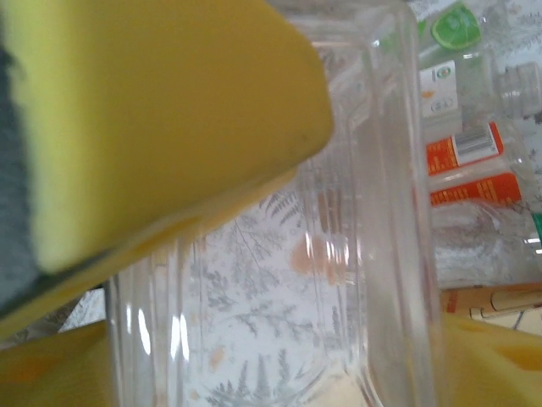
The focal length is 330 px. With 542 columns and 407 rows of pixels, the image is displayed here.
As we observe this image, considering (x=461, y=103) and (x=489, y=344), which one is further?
(x=461, y=103)

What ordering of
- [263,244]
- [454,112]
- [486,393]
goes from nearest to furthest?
1. [486,393]
2. [454,112]
3. [263,244]

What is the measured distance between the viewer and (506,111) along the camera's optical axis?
0.821 feet

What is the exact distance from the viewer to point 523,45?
31.4 centimetres

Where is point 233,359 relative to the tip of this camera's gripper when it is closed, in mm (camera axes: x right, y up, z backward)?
(-40, -114, -221)

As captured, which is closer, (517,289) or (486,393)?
(486,393)

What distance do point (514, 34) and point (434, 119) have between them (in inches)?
6.39

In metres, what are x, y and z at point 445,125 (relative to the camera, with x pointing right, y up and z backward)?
(0.136, 0.062, -0.259)

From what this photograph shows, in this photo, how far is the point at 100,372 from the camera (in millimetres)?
74

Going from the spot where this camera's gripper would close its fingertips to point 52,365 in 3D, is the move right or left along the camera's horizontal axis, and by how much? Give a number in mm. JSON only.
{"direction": "left", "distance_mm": 46}

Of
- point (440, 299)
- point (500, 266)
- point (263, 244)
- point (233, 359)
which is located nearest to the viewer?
point (440, 299)

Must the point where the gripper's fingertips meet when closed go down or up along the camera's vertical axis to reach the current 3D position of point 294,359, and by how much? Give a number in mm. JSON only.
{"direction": "down", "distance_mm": 97}

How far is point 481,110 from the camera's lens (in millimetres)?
245

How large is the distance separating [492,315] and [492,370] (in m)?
0.125

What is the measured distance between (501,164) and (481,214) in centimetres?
3.5

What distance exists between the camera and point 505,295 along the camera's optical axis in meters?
0.171

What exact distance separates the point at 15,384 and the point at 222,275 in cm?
32.7

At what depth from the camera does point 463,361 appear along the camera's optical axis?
0.072m

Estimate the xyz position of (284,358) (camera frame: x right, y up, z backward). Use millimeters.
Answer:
(9, -135, -287)

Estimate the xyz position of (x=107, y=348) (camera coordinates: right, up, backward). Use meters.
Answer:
(-0.039, -0.034, -0.076)

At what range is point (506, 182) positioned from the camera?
0.210 metres

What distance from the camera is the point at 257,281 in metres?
0.349

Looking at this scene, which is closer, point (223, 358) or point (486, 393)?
point (486, 393)

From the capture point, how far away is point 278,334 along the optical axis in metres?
0.302

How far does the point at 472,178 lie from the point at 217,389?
281 millimetres

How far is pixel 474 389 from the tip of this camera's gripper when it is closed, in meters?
0.048

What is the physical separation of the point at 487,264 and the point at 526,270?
2.9cm
